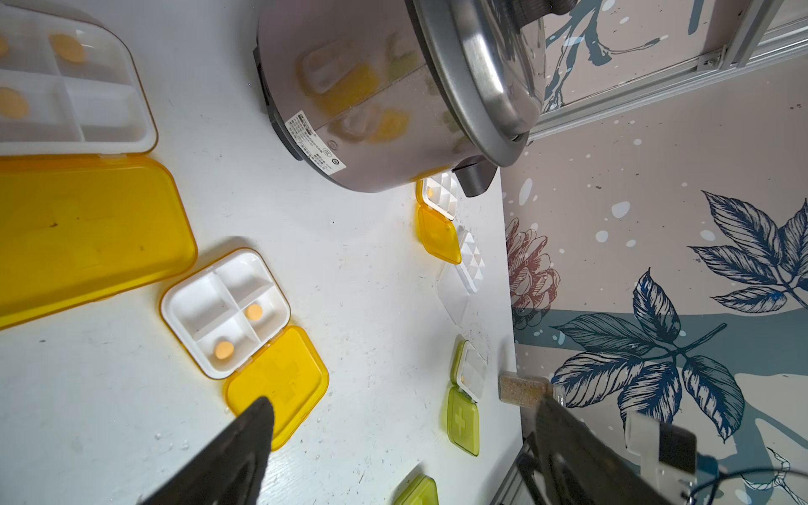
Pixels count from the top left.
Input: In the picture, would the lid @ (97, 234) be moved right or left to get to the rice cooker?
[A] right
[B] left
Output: [A]
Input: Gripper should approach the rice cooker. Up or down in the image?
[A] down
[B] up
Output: [B]
